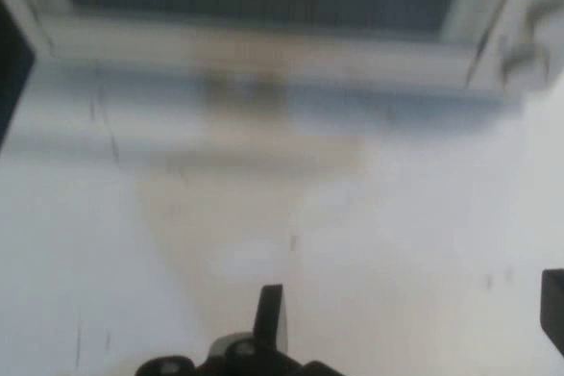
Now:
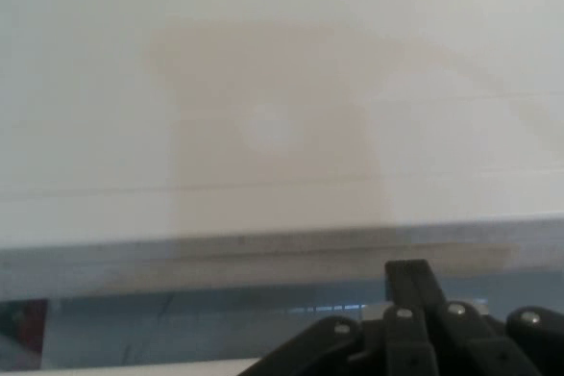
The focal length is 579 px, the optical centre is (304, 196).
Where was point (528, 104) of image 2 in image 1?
out of view
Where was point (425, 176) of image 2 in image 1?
out of view
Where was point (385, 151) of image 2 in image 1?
out of view
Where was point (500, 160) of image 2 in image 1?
out of view
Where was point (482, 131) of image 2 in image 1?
out of view
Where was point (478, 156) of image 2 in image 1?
out of view
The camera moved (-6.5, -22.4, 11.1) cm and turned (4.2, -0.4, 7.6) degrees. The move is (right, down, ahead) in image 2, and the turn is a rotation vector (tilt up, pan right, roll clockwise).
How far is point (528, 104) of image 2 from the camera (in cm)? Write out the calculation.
In image 1: out of view, so can't triangulate
Depth by eye: about 24.3 cm
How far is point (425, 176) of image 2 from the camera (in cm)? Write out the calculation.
In image 1: out of view, so can't triangulate
Depth by eye: about 22.7 cm
